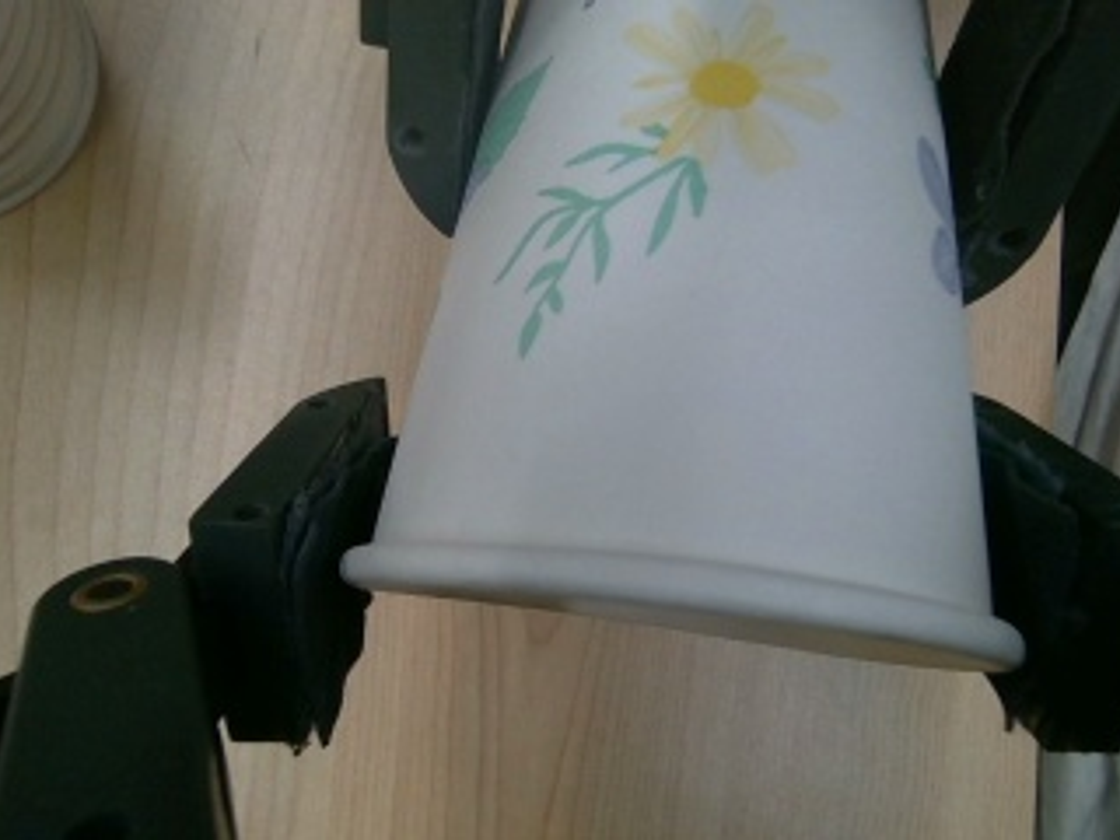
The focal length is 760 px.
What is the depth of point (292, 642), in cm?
6.9
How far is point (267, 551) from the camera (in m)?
0.07
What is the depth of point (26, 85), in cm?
14.5
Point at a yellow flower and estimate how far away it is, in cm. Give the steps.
Pixel: (719, 78)
Edges: (638, 87), (806, 87)
Size in the image = 806 − 638 = 168 px
True size ≈ 1.4 cm
Distance from the camera = focal length × true size / size in the image = 760 × 1.4 / 168 = 6.3 cm
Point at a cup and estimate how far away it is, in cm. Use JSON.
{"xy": [684, 463], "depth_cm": 5.3}
